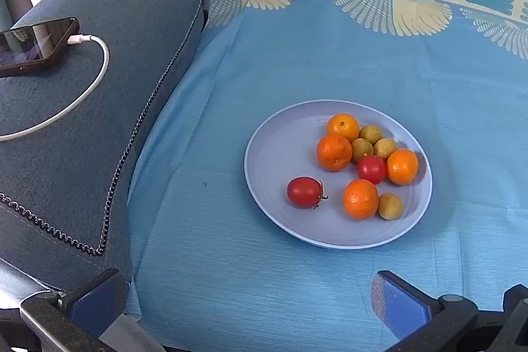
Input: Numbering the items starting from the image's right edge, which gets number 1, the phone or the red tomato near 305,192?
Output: The red tomato
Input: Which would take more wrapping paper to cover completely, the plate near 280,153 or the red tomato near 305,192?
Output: The plate
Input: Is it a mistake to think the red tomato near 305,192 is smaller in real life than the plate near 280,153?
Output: No
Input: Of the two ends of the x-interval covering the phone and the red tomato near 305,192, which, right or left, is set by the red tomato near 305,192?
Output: Right
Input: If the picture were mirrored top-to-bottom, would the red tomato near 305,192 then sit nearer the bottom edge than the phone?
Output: No
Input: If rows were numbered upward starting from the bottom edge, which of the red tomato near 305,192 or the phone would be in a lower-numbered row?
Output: The red tomato
